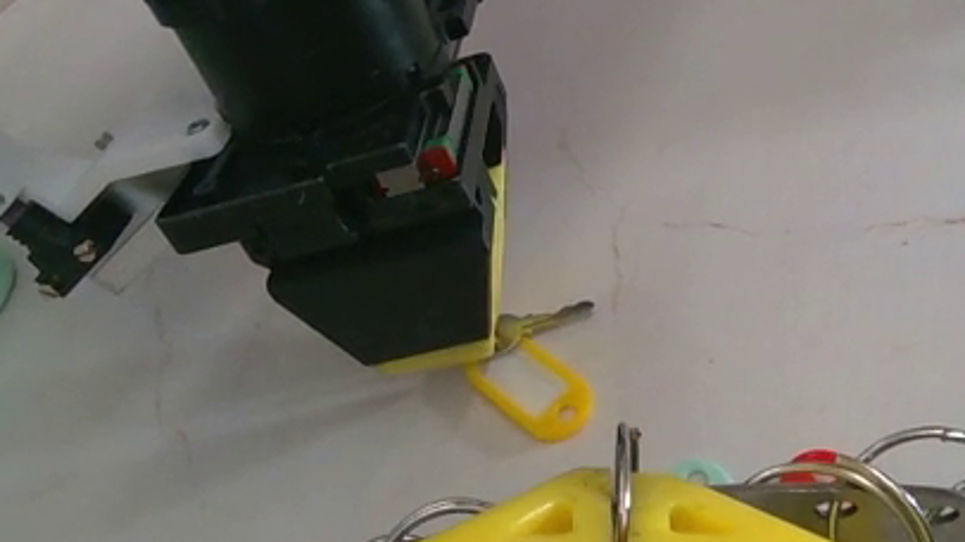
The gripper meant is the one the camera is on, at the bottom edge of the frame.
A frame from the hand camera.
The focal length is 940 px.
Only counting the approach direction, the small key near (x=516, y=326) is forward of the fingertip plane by 17.7 cm.
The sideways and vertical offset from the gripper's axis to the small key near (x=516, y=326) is 3.2 cm to the left and 9.9 cm down.
